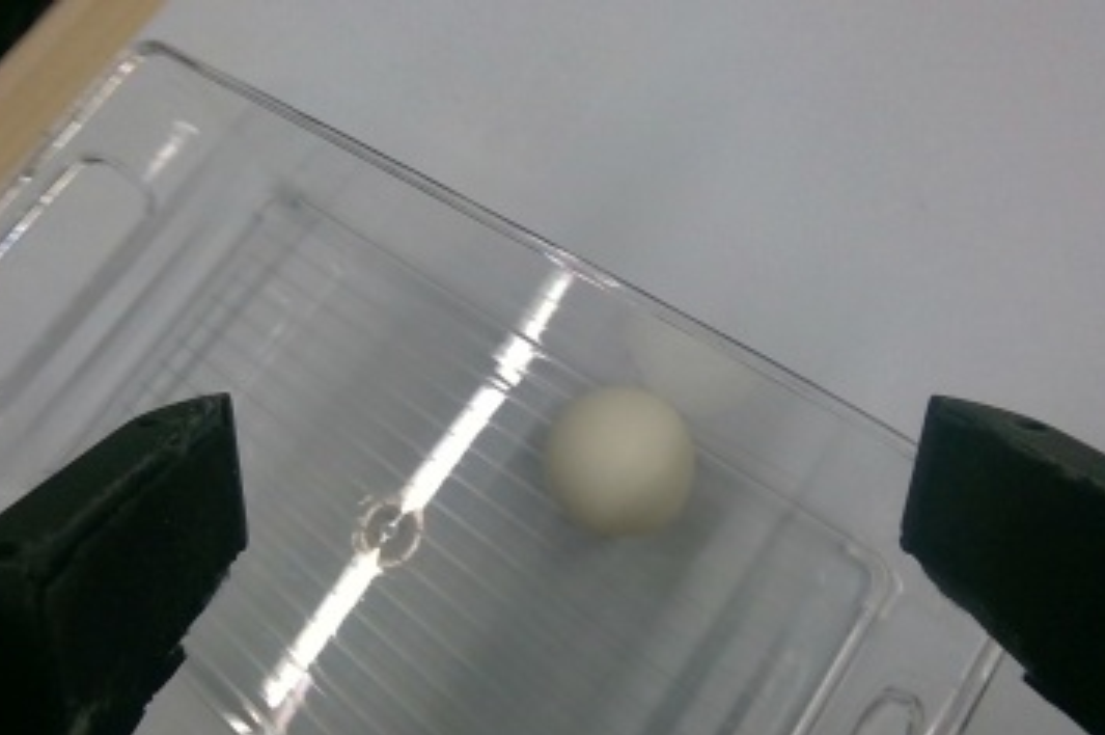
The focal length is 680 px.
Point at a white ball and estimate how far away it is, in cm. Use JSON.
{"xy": [620, 456], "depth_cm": 17.2}
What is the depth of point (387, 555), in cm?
21.8
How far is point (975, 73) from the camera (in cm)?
22.9
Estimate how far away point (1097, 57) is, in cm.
22.2
